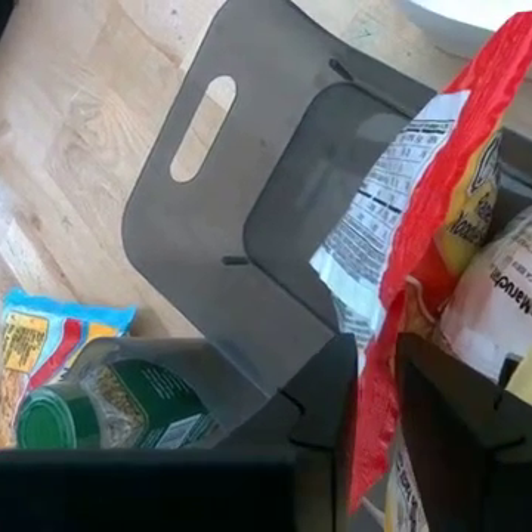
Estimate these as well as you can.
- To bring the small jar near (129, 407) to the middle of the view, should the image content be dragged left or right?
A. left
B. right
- B
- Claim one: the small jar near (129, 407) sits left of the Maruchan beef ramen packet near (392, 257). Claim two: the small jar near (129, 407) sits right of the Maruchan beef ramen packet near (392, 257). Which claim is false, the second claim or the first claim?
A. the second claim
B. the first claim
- A
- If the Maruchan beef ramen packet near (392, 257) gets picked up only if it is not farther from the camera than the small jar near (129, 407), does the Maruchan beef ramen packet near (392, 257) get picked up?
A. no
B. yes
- B
